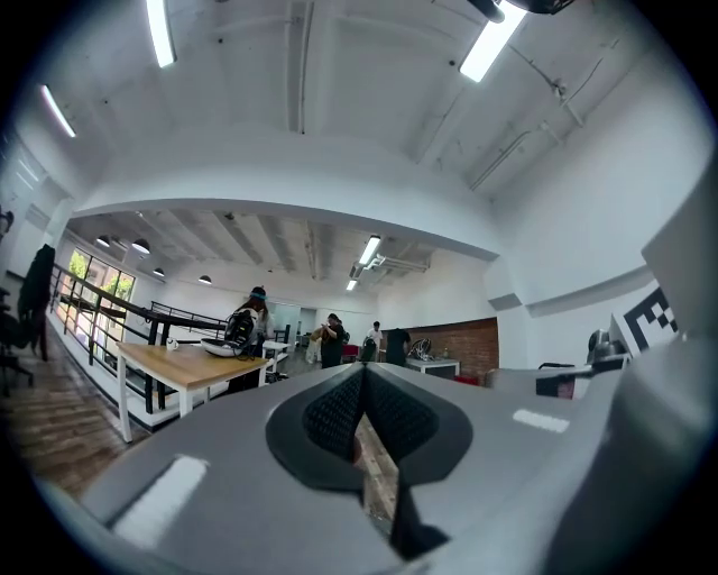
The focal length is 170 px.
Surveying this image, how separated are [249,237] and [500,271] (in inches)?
314.04

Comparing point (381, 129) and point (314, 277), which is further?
point (314, 277)

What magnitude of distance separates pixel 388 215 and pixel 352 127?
1.742 meters

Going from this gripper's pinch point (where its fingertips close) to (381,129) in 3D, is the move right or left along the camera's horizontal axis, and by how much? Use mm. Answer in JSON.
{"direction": "right", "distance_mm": 261}

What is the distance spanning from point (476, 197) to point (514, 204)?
712 millimetres

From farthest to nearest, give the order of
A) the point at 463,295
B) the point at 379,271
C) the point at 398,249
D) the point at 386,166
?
the point at 379,271 > the point at 398,249 > the point at 463,295 > the point at 386,166

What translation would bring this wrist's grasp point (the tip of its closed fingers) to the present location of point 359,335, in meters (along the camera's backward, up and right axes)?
(-8.149, -2.590, -0.299)

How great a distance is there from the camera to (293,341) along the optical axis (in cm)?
774.6

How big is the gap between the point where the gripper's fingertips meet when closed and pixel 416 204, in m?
2.524

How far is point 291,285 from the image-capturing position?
318.40 inches

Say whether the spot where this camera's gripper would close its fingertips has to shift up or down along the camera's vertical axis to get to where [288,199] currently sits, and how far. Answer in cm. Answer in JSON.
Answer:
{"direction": "up", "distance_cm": 110.6}

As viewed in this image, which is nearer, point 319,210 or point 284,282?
point 319,210

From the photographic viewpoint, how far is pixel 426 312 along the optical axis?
491.5cm

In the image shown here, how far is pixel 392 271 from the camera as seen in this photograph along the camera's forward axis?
6.493 m

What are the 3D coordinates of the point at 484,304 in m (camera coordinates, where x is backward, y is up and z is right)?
(-3.041, -0.455, 2.444)

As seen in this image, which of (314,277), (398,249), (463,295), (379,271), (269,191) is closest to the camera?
(269,191)

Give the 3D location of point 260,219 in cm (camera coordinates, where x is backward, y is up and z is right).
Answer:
(-459.8, 198.4, -326.9)

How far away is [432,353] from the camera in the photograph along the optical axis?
4580 millimetres

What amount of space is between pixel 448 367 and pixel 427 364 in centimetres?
82.4

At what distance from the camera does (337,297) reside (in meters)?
8.458

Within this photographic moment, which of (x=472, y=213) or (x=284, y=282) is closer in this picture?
(x=472, y=213)

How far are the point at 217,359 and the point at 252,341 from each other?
0.664 m

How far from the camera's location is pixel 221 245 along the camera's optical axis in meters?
6.347

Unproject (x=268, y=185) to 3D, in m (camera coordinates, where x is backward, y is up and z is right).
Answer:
(-1.878, 1.291, -1.284)

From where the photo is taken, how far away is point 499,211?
2536 millimetres

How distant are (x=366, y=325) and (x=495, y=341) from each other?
245.43 inches

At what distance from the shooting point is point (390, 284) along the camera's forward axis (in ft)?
25.093
